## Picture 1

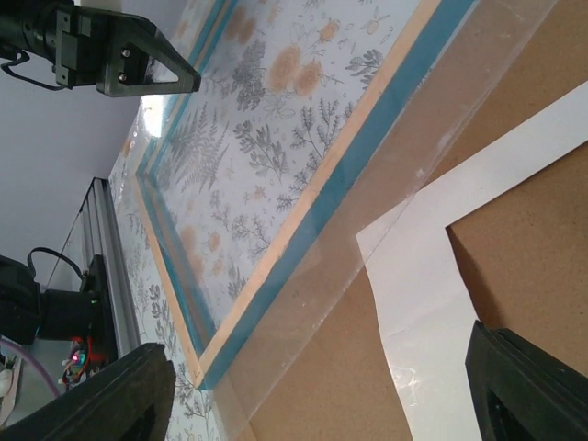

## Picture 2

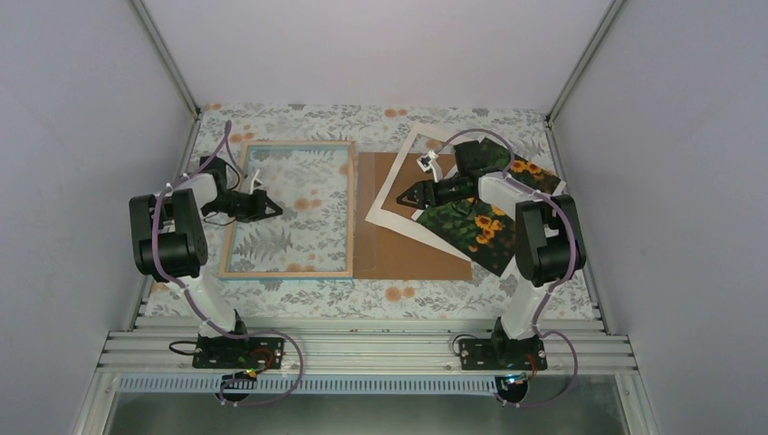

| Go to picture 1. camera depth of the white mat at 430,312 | 17.8cm |
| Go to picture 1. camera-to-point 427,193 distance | 19.6cm |
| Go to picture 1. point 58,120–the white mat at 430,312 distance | 69.7cm |
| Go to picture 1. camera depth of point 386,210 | 21.5cm |
